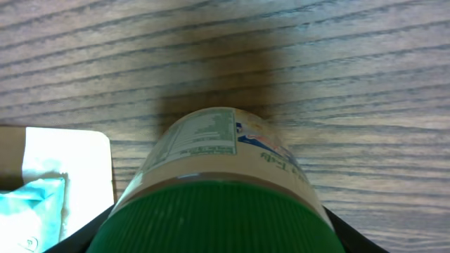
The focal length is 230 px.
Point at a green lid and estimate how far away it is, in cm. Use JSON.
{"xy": [207, 216], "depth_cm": 5.1}
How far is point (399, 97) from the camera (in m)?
0.101
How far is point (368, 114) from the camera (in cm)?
10.5
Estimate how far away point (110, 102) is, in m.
0.113
